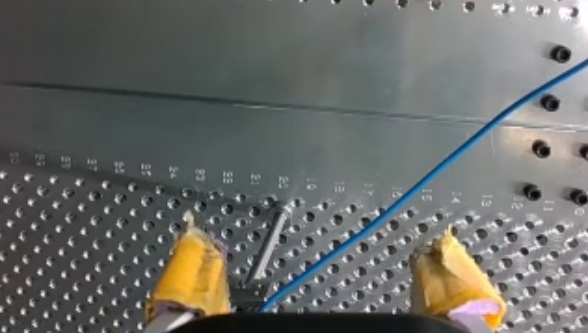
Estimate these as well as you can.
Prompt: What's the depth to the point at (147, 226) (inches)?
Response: Around 16.7 inches.

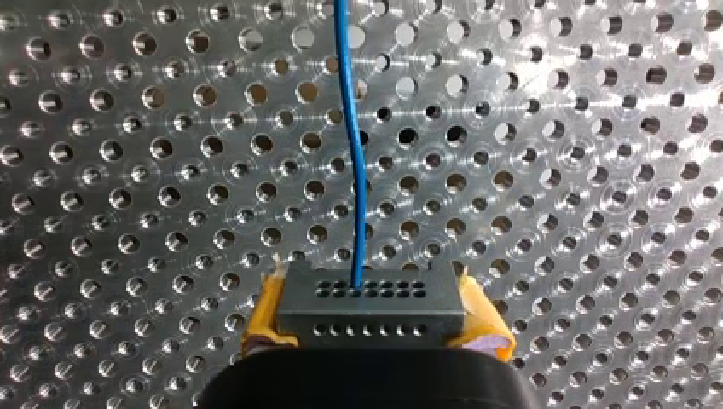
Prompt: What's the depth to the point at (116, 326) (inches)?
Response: Around 9.1 inches.

